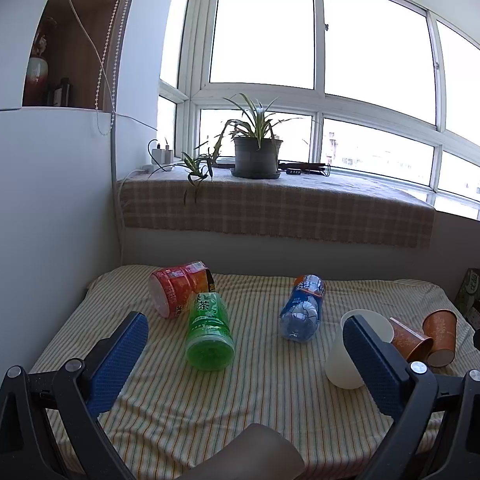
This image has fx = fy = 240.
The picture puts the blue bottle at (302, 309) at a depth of 0.333 m.
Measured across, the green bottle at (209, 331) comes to 0.056 m.
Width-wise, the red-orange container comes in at 0.067 m.
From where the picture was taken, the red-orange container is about 0.362 m away.
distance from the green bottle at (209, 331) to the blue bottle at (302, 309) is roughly 0.137 m
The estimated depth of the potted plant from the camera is 0.620 m.
